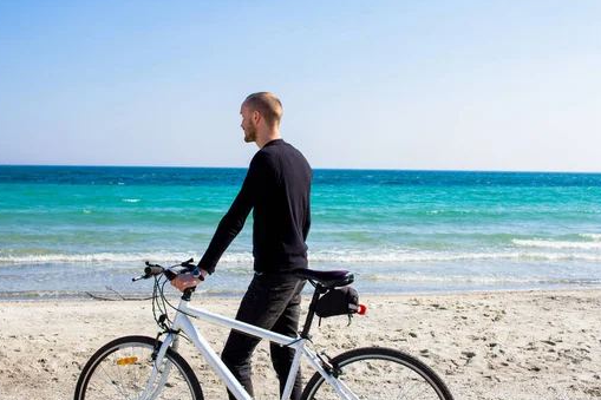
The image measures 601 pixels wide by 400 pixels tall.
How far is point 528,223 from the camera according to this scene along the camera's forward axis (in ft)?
76.1

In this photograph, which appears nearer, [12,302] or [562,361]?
[562,361]

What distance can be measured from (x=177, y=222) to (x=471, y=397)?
17753 millimetres

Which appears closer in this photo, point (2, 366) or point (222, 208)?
point (2, 366)

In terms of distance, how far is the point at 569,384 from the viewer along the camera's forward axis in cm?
491

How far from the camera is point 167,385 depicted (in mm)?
3094

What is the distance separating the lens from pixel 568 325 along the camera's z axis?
6918 mm

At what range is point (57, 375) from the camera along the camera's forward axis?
15.8ft

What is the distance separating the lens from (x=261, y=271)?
119 inches

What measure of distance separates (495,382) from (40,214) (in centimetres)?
2103

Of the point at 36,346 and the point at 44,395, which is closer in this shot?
the point at 44,395

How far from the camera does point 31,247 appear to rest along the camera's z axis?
46.0 ft

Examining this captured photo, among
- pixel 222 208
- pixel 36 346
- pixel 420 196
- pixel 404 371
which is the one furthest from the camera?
pixel 420 196

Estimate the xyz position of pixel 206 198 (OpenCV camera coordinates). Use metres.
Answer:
(-5.44, -0.07, 35.60)

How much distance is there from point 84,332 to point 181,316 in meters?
3.53

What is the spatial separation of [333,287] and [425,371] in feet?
1.75

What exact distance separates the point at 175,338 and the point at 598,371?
3.86 meters

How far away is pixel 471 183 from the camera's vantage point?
242ft

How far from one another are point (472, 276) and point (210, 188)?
39.3 meters

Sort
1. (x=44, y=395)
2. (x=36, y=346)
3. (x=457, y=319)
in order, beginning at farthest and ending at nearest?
(x=457, y=319), (x=36, y=346), (x=44, y=395)

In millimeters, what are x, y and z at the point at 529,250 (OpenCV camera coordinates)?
(5661, 1253, 15588)

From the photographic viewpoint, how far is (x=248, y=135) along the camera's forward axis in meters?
3.13

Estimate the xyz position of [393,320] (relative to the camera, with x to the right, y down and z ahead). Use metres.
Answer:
(1.04, 1.34, 6.98)
